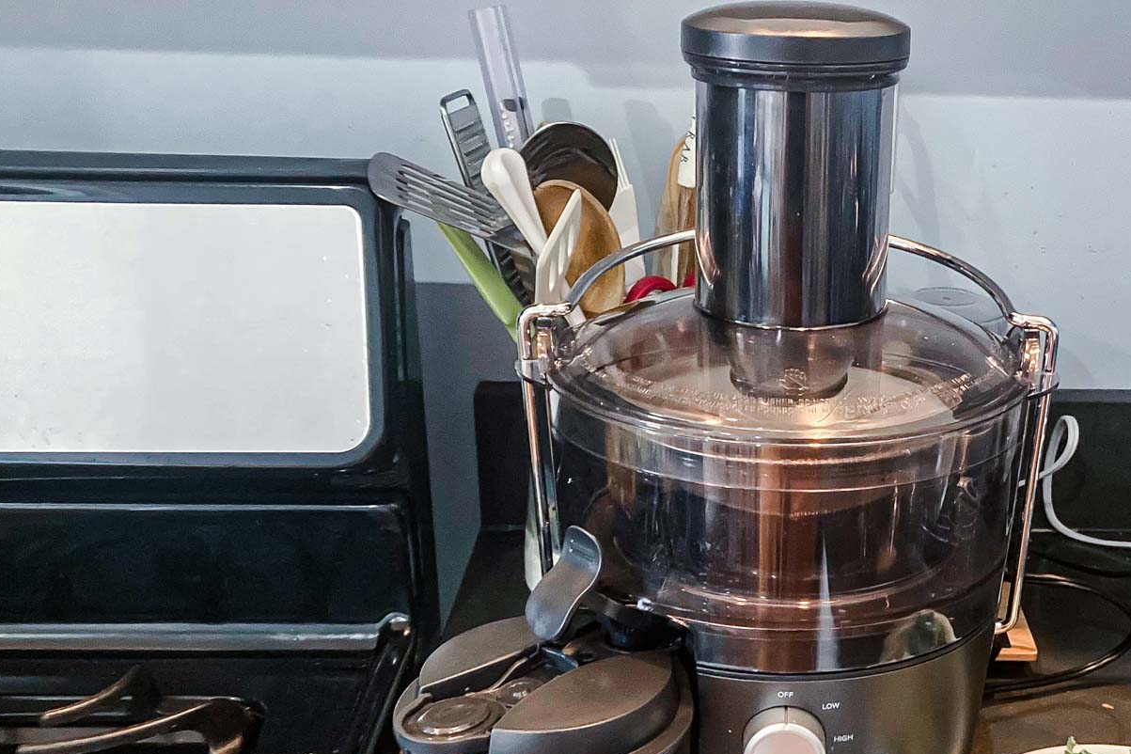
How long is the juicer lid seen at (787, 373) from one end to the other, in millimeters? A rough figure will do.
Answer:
207
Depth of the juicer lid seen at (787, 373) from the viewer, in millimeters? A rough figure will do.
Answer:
739
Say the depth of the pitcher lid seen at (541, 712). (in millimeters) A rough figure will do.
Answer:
676
